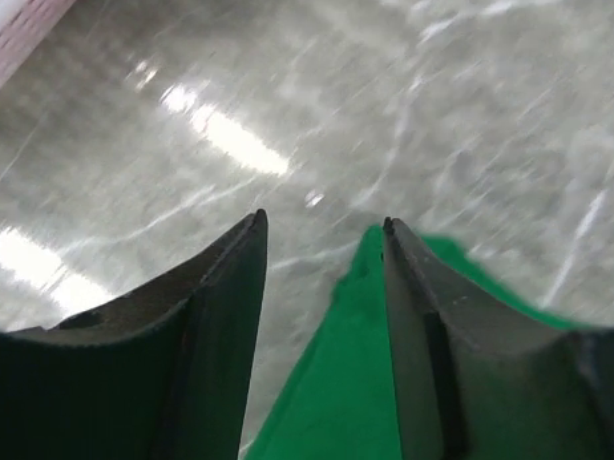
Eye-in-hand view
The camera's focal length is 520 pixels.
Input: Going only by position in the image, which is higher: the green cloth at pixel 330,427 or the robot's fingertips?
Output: the robot's fingertips
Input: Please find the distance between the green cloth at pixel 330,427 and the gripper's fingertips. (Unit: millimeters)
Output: 172 mm
